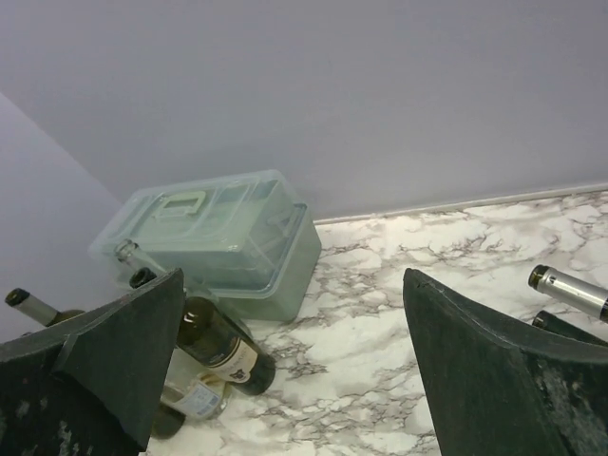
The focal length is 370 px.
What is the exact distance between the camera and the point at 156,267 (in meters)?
0.525

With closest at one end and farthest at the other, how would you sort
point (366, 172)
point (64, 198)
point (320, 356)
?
point (320, 356), point (366, 172), point (64, 198)

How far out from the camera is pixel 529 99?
544 millimetres

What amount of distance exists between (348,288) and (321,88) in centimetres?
34.8

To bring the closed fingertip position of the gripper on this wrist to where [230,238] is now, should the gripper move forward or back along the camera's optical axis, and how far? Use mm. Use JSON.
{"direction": "forward", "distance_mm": 424}

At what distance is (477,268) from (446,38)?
348mm

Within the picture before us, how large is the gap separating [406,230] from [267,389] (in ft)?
1.247

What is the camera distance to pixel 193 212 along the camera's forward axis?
0.664 m

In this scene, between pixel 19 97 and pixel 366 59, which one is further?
pixel 19 97

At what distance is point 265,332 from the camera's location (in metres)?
0.688

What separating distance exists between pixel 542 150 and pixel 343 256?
0.385m

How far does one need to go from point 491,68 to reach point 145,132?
0.644m

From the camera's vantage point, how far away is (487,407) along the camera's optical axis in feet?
0.260

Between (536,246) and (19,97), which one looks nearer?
(536,246)

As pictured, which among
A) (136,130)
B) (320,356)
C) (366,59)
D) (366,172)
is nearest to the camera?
(366,59)

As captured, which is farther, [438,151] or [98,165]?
[98,165]

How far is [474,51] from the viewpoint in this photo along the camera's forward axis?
0.514 meters

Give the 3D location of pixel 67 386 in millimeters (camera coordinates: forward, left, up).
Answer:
(78, 50, -33)

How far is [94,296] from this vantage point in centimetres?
86.5

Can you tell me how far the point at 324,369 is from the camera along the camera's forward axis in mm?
591

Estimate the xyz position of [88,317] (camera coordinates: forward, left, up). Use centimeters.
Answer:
(9.7, 5.7, -2.3)

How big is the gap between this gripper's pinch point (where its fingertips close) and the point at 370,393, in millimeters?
452

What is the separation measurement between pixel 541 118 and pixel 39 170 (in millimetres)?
963

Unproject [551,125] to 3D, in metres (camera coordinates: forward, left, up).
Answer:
(0.564, -0.375, 0.161)

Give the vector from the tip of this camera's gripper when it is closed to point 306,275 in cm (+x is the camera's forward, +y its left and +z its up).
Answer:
(55.9, -0.5, -6.4)

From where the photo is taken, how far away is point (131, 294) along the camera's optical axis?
0.114m

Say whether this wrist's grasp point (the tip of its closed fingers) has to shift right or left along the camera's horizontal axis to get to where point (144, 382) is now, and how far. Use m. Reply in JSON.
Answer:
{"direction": "left", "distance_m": 0.044}
